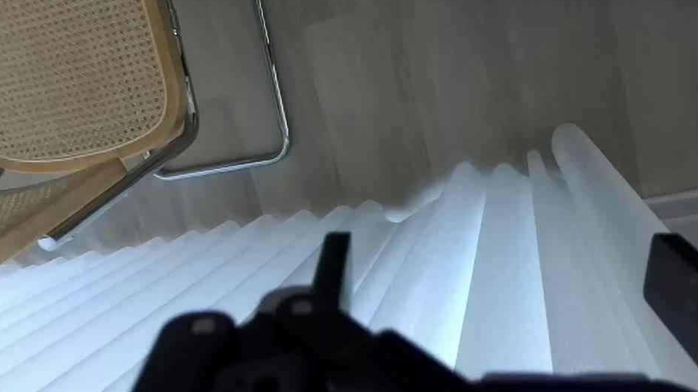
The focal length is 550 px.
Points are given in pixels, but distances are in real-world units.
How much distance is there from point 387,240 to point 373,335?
0.99 m

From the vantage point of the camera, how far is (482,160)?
1.24 metres

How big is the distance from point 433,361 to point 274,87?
1.29 meters

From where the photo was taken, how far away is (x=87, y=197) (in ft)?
2.49

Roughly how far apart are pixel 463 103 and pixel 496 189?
259mm

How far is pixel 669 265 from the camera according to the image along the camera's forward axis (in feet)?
0.46

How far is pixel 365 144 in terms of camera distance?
4.302 feet

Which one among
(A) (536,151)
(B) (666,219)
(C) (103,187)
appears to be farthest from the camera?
(A) (536,151)

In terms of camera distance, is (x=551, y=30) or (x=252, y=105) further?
(x=252, y=105)

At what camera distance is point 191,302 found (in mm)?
858

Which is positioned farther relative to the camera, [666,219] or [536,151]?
[536,151]

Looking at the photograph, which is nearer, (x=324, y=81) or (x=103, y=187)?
(x=103, y=187)

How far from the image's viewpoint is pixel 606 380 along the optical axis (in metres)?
0.09

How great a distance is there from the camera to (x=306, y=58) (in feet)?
4.30

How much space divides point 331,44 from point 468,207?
542 millimetres

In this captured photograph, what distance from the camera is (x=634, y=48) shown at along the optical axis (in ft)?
3.60

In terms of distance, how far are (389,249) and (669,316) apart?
885 mm

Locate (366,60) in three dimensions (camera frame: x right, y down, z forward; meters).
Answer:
(0.042, -0.314, 1.270)

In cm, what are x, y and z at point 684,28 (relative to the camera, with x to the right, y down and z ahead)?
(68.3, -34.3, 106.3)

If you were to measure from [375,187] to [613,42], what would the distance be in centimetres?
61.4

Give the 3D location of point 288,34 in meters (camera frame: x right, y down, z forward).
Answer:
(-0.141, -0.381, 1.310)

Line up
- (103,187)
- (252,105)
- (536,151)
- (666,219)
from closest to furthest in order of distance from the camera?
(103,187), (666,219), (536,151), (252,105)

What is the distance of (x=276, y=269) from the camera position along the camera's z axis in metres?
0.92
